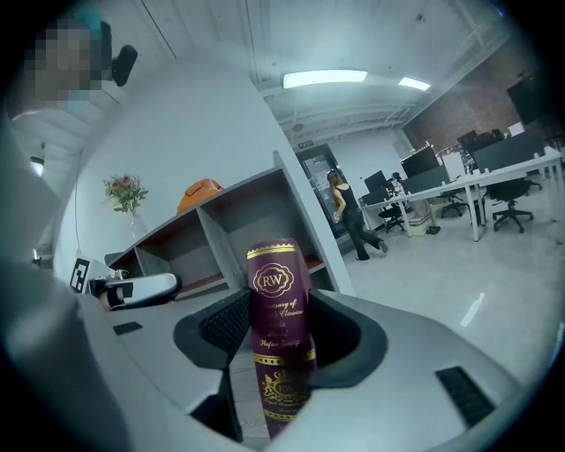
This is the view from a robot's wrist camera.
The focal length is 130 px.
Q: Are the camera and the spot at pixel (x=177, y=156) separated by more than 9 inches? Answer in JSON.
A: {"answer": true}
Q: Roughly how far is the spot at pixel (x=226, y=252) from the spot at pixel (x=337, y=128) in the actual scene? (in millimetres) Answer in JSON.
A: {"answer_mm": 3949}
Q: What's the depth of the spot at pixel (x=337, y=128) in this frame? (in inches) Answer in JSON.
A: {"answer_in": 114.0}
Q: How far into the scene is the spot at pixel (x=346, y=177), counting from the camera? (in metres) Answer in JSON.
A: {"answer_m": 3.166}
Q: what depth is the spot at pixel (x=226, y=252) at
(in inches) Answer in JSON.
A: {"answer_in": 14.9}
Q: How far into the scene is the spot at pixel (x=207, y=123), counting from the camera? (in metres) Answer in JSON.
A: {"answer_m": 0.475}
